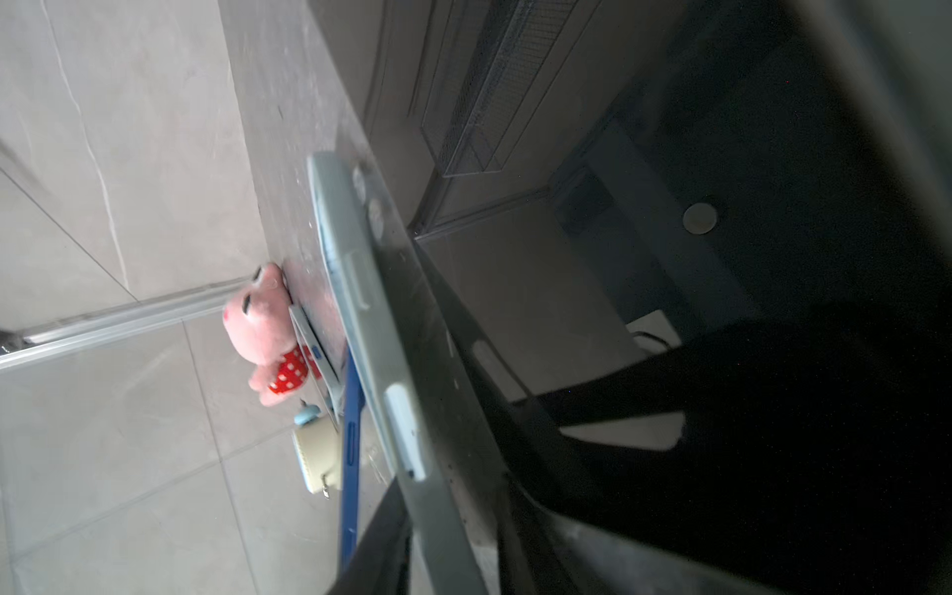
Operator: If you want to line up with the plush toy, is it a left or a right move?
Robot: left
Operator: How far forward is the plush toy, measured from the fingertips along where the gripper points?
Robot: 31.7 centimeters
